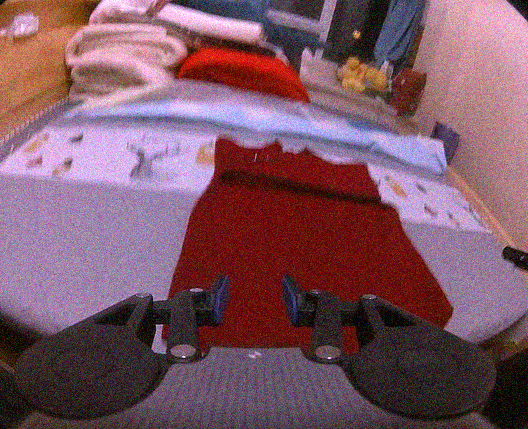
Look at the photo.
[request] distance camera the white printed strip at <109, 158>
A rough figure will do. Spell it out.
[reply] Fifty-five centimetres
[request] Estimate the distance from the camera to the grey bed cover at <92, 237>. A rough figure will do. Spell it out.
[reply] Thirty-six centimetres
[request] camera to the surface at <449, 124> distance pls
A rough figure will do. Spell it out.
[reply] One hundred twenty-nine centimetres
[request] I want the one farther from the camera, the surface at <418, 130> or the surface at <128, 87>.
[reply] The surface at <418, 130>
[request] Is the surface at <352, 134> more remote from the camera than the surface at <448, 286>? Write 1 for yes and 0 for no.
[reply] 1
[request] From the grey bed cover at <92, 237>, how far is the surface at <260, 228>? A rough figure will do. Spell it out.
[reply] Thirty-one centimetres
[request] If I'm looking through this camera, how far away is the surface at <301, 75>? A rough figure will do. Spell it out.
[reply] One hundred thirty-six centimetres
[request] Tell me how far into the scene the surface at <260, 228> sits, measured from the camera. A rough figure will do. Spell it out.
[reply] Forty-five centimetres
